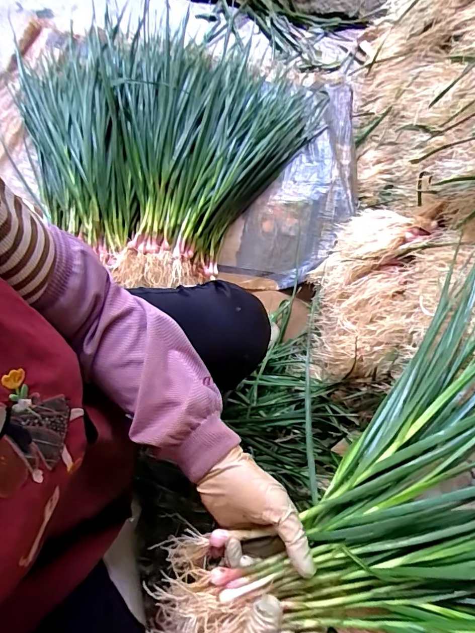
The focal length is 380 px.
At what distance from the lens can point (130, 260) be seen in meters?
0.700

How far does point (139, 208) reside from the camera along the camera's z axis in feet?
2.431

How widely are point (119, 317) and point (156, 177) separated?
1.529ft

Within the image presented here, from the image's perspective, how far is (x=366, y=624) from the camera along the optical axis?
1.010 ft

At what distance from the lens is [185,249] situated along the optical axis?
756 millimetres

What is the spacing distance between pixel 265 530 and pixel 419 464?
144 mm

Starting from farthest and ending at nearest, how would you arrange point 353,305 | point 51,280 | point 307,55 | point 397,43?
point 307,55
point 397,43
point 353,305
point 51,280

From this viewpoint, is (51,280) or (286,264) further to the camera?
(286,264)

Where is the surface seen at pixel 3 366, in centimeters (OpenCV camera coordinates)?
(-15.0, 3.2, 24.5)

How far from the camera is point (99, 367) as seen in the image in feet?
1.197

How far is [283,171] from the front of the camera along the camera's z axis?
2.890 feet

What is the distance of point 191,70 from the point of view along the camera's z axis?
82.5cm

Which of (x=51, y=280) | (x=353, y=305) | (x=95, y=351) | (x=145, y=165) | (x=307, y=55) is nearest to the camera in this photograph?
(x=51, y=280)

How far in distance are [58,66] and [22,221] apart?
0.844 meters

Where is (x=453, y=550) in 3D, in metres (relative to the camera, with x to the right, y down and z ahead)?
(0.178, 0.192, 0.314)

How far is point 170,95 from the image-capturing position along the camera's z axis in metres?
0.739

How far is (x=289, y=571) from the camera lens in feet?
1.043

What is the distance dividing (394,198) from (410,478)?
1.954 feet

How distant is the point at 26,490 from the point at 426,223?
597 mm

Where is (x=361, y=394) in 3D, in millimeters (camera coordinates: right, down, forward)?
(202, 127, 624)

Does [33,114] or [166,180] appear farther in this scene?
[33,114]

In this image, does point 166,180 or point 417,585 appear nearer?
point 417,585

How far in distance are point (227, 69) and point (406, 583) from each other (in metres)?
0.982
